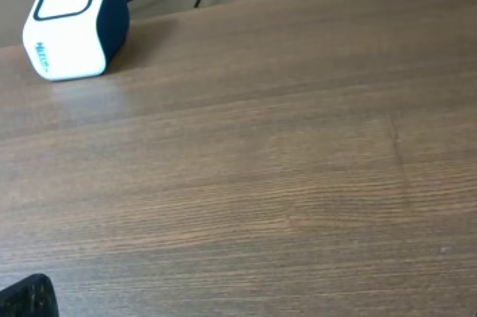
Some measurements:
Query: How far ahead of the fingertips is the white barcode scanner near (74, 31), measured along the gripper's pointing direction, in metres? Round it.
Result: 0.38
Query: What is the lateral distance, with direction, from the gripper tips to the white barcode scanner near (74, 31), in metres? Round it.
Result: 0.20 left
